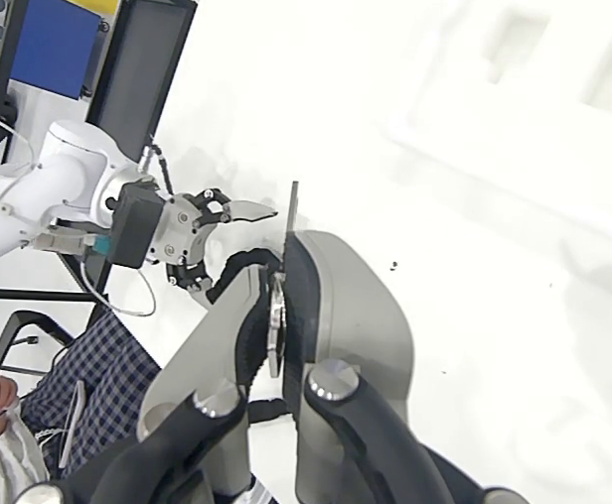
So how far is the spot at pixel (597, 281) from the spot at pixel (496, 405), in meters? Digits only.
0.125
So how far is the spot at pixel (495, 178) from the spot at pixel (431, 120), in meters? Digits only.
0.078
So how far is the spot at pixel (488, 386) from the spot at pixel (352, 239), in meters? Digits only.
0.189
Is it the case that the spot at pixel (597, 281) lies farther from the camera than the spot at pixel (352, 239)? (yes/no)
No.
